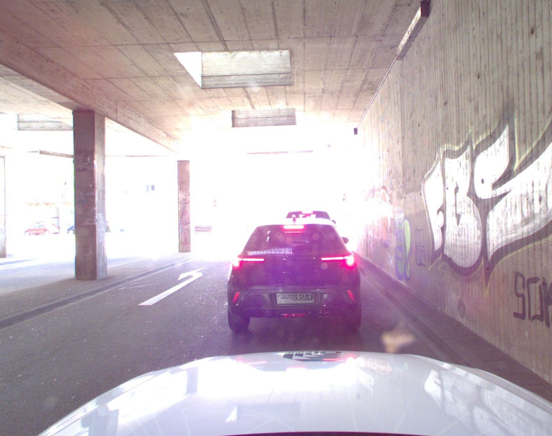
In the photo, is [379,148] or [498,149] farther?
[379,148]

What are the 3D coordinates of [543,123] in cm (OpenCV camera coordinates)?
(228, -79, 281)

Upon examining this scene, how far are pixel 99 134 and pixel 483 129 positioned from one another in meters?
8.63

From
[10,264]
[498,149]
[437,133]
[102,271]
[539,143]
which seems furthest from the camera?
[10,264]

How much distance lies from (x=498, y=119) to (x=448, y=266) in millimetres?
2186

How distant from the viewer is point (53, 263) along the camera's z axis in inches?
585

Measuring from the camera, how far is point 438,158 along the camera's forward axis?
5.19 meters

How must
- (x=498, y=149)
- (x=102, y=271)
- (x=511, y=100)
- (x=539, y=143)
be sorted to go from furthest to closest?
(x=102, y=271)
(x=498, y=149)
(x=511, y=100)
(x=539, y=143)

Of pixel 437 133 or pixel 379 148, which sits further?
pixel 379 148

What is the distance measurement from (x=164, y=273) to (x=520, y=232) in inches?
356

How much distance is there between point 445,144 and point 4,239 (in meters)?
18.6

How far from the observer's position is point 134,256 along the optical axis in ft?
52.0

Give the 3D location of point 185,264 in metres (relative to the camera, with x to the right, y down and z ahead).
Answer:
(-3.03, 1.56, 12.52)

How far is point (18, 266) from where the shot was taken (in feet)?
46.3

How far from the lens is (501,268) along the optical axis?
3.53 m

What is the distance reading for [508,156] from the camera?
3.36 metres

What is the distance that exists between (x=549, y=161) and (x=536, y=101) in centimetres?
58

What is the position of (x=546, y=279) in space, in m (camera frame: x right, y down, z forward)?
(2.33, 0.52, 2.85)

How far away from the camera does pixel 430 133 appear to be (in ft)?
18.1

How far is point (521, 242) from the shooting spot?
314 centimetres

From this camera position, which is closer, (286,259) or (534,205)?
(534,205)

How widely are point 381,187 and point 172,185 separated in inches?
1716

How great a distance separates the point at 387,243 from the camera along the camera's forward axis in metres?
8.73
